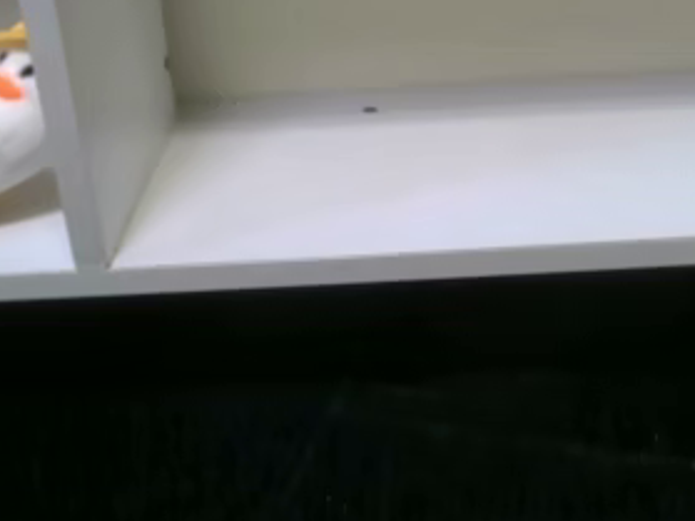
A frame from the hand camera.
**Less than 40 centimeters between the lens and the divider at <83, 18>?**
yes

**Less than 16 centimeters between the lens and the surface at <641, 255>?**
no

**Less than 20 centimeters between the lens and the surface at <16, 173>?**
no

